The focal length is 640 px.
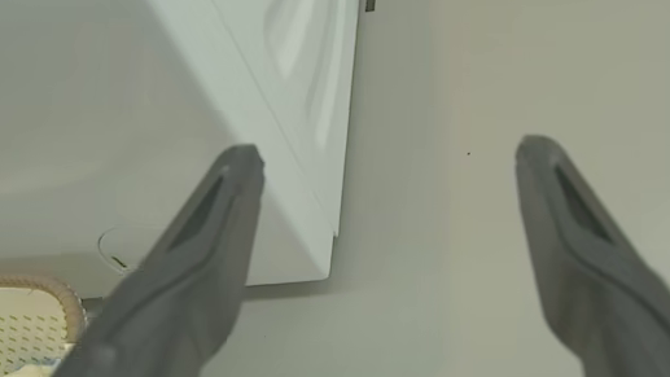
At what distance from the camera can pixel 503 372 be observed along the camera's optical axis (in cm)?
47.8

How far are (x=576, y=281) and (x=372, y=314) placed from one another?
453mm

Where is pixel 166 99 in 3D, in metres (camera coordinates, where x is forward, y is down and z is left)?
(0.360, -0.049, 0.091)

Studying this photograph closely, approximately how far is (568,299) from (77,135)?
35.6cm

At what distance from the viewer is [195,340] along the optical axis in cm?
8.8

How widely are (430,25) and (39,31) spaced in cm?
47.2

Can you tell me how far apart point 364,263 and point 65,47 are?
31.1 cm

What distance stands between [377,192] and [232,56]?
0.832 ft

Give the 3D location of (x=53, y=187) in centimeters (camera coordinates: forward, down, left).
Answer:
(44.4, -0.2, 18.2)

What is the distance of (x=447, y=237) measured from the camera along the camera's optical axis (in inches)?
21.69

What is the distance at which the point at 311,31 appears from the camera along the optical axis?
0.522 meters

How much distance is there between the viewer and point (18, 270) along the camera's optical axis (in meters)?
0.551

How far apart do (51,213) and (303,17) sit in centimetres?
23.0

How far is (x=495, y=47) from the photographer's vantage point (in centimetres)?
65.9

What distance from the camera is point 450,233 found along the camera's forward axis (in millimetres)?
551

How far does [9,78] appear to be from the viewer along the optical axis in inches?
13.95

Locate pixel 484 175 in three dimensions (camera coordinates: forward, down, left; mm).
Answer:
(573, -11, -133)

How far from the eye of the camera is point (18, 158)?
42.0 centimetres

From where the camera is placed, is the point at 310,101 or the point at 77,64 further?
the point at 310,101
